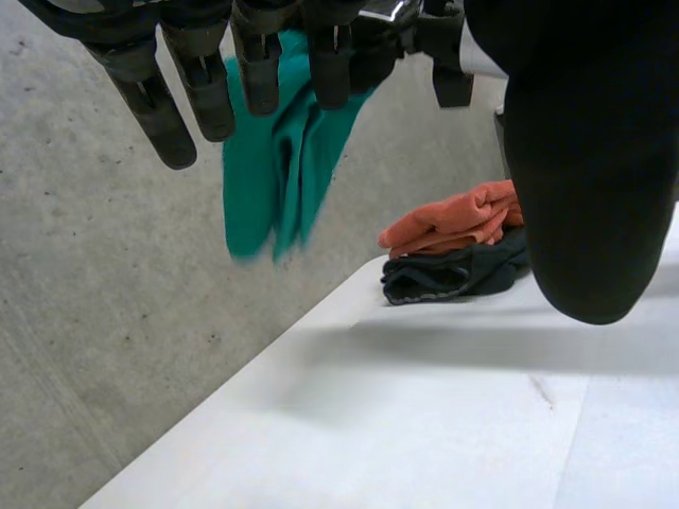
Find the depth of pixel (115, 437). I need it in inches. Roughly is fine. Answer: approximately 23 inches
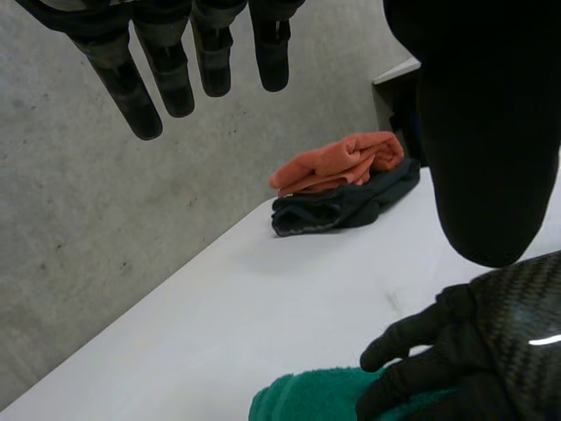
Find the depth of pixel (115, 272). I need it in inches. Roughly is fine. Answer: approximately 26 inches
